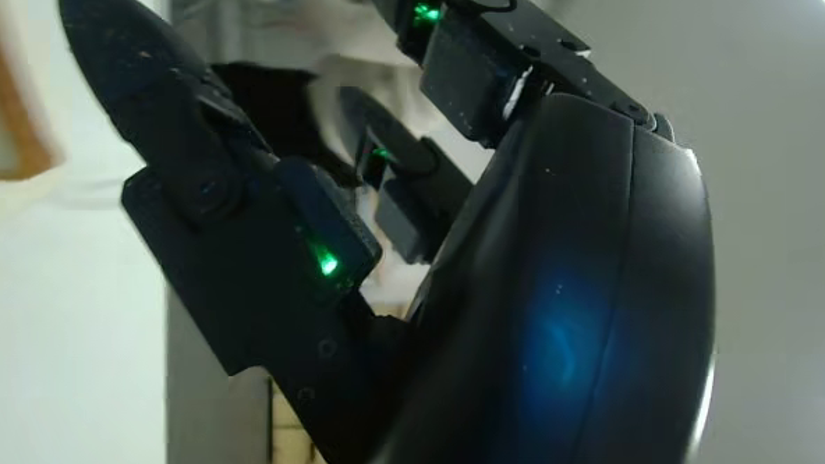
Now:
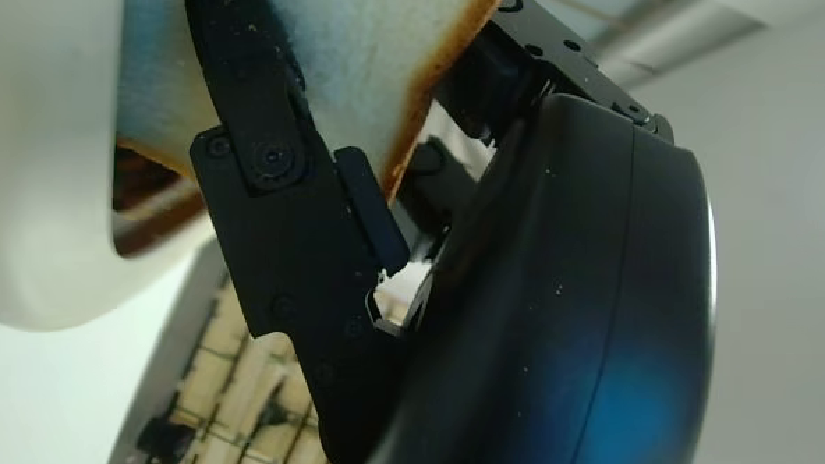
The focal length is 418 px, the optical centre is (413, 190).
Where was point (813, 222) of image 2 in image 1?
[765, 53]
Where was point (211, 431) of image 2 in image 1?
out of view
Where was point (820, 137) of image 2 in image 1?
out of view
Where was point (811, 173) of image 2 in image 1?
[743, 11]
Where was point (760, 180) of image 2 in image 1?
[702, 40]
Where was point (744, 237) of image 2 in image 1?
[713, 97]
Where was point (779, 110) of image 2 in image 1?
out of view
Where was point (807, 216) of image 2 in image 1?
[758, 51]
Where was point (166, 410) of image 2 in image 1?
out of view
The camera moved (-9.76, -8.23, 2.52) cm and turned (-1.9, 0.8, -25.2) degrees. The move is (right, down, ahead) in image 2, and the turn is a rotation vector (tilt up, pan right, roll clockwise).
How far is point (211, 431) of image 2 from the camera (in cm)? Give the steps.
In image 1: out of view, so can't triangulate
Depth ≈ 199.0 cm
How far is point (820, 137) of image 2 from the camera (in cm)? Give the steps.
In image 1: out of view, so can't triangulate
Depth ≈ 174.2 cm
